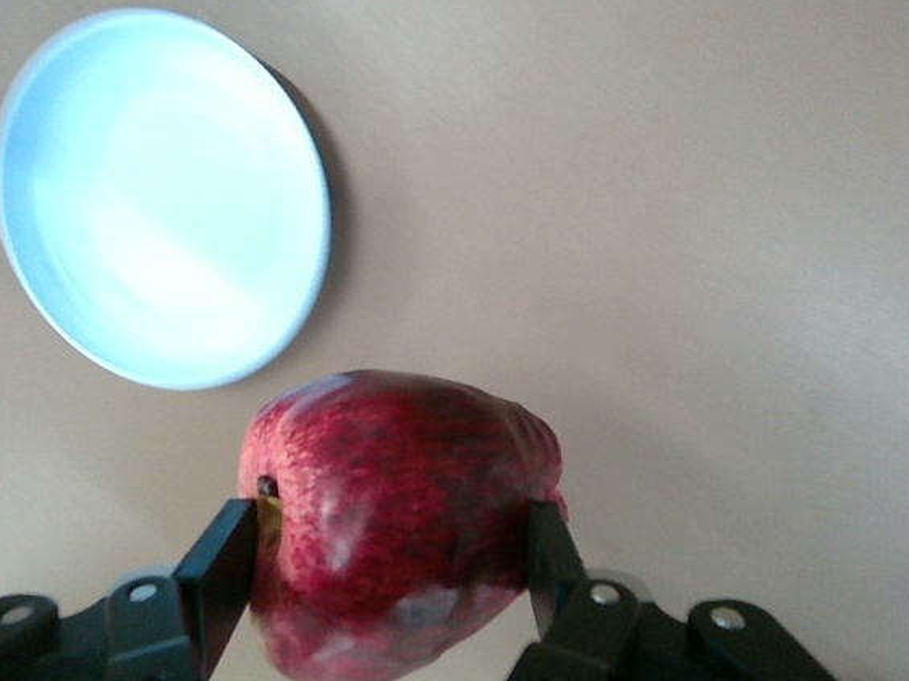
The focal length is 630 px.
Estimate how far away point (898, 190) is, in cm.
28.6
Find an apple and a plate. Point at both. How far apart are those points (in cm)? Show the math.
Apple: at (395, 482), depth: about 12.4 cm
Plate: at (157, 175), depth: about 35.1 cm
Gap across the image: about 18.4 cm
Depth gap = 35.1 - 12.4 = 22.7 cm
Distance = sqrt(gap across the image^2 + depth gap^2) = sqrt(18.4^2 + 22.7^2) = 29.2 cm
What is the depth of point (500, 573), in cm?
13.6
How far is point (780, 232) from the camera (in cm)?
29.9
